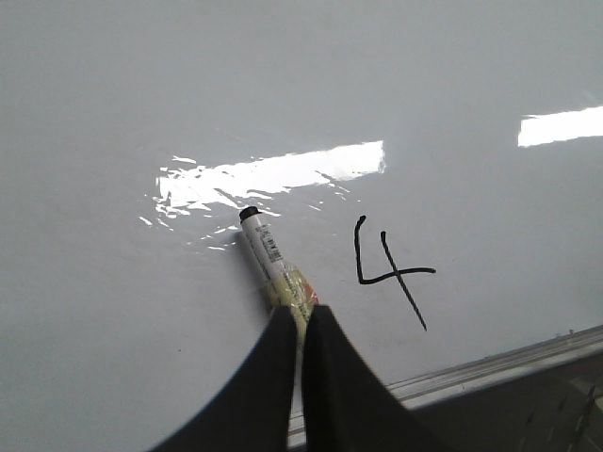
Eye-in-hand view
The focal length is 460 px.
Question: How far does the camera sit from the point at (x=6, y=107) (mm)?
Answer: Approx. 306mm

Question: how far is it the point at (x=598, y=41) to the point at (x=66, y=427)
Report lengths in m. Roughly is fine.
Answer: Approx. 0.58m

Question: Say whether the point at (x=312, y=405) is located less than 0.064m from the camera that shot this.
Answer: No

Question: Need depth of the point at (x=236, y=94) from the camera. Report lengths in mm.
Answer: Approx. 354mm

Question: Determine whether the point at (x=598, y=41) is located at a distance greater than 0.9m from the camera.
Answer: No

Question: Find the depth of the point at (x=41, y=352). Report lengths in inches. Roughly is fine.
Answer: Approx. 10in

